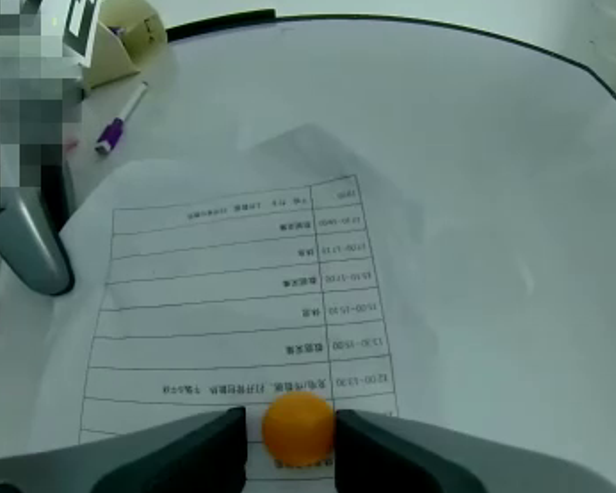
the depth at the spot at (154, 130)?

It's about 8.2 inches away.

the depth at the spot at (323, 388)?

It's about 4.0 inches away.

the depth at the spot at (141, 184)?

It's about 6.7 inches away.

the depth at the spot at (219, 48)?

It's about 11.8 inches away.

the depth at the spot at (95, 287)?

It's about 5.1 inches away.

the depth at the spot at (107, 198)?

It's about 6.5 inches away.

